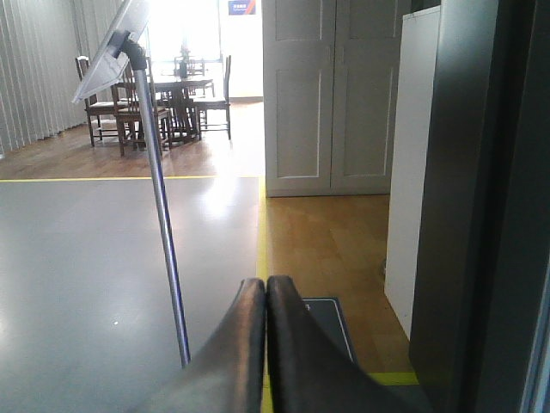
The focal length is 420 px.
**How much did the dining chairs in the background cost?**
Can't tell from the photo

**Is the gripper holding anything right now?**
No, nothing visible

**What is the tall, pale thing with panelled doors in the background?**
It looks like a tall cabinet or wardrobe with panelled doors.

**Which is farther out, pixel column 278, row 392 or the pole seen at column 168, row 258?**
the pole seen at column 168, row 258

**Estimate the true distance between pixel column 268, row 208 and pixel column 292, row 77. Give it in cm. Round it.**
84 centimeters

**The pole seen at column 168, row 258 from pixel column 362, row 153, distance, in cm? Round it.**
216 centimeters

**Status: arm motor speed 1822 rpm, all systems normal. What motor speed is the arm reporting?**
1822 rpm

